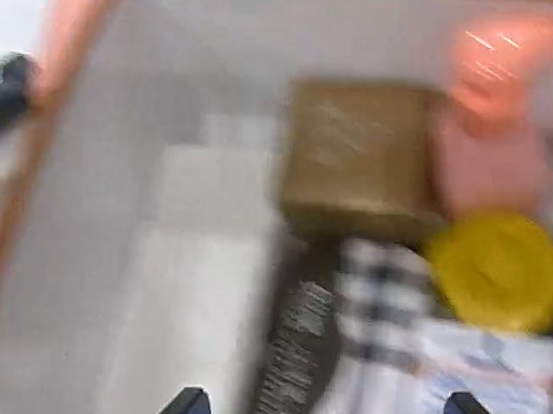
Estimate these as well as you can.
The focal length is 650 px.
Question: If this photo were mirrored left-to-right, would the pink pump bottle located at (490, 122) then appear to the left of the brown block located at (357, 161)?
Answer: Yes.

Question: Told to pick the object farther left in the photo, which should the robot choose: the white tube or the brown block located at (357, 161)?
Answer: The brown block.

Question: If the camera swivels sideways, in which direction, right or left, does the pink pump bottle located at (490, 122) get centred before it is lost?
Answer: Right.

